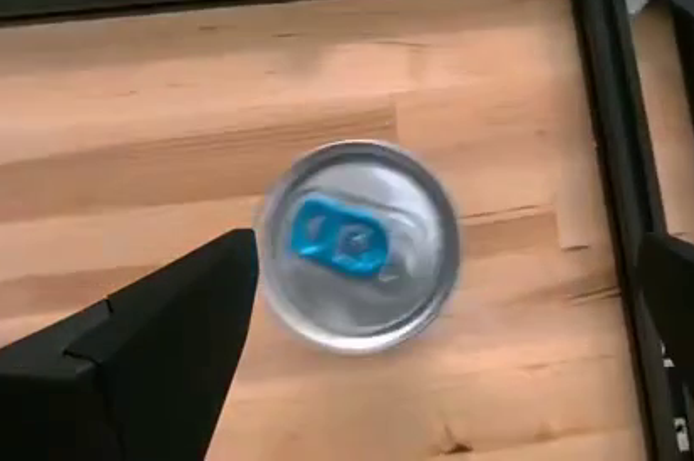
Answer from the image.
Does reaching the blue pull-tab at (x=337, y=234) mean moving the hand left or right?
Left.
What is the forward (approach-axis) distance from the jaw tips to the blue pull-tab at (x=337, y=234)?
2.4 centimetres.
